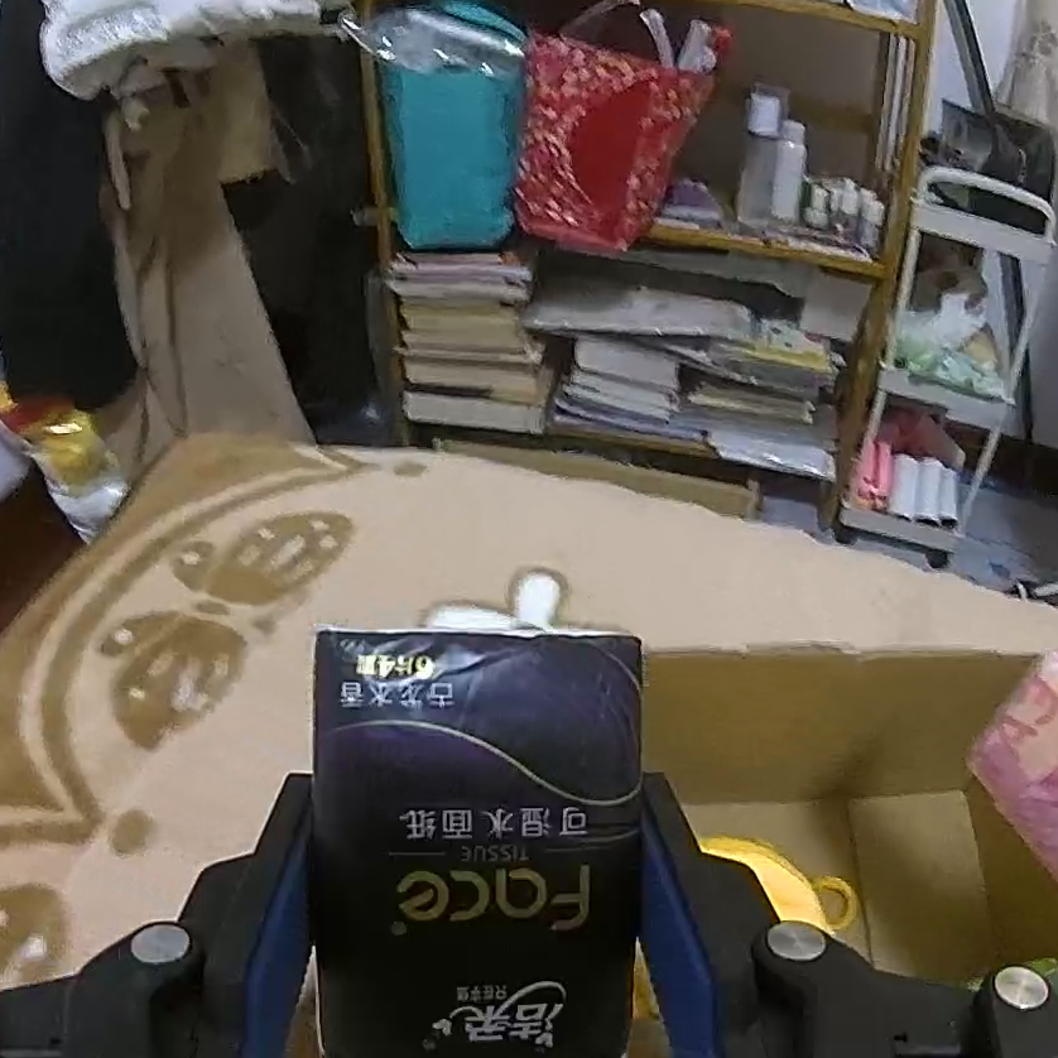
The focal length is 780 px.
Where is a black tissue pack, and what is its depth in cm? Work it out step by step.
Location: (476, 764)
Edge pixels: (311, 850), (641, 854)
Size in the image = √((641 - 311)² + (854 - 850)²) = 330 px
True size ≈ 4.5 cm
Distance from the camera = focal length × true size / size in the image = 780 × 4.5 / 330 = 10.6 cm
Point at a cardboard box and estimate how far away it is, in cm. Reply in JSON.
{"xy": [827, 753], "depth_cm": 29.0}
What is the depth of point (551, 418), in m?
1.115
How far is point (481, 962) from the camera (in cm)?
9.7
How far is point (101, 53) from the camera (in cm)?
52.9
